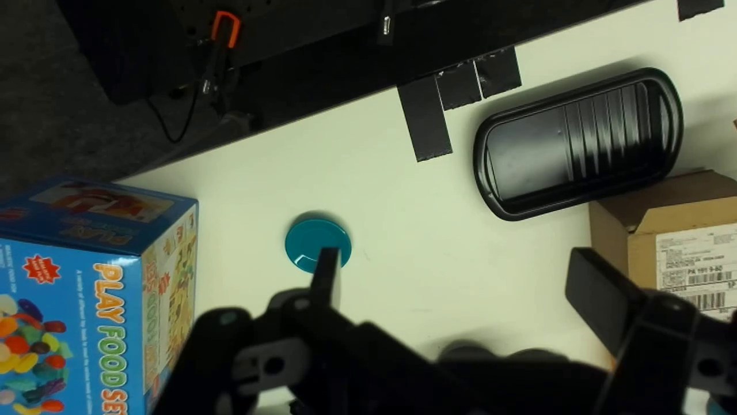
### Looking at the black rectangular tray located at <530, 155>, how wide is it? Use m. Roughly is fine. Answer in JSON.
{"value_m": 0.15}

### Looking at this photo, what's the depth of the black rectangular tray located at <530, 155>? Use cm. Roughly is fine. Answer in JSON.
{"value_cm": 56}

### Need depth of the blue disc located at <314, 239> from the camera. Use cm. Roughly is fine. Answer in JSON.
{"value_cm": 62}

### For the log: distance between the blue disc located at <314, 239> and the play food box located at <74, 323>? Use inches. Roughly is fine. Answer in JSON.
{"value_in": 12}

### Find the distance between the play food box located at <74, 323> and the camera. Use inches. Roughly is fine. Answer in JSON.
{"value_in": 20}

